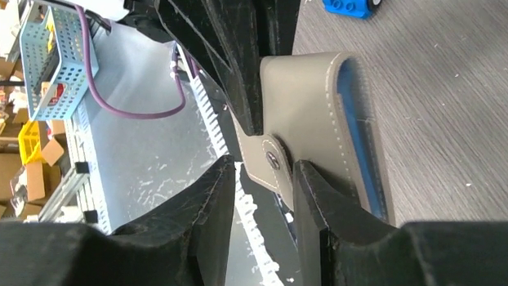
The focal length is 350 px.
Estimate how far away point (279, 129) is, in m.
0.156
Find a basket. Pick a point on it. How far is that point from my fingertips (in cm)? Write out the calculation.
Where the fingertips would meet: pixel (263, 162), depth ≈ 14.9 cm
Basket: pixel (29, 135), depth ≈ 291.4 cm
Forward = object depth − fingertip depth = 291.4 − 14.9 = 276.5 cm
Right of the fingertips ≈ -200.2 cm
Down from the fingertips ≈ 9.1 cm
Total distance = √(forward² + right² + down²) = √(276.5² + (-200.2)² + 9.1²) = 341.5 cm
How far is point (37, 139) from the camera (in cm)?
282.5
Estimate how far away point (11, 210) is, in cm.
302.7
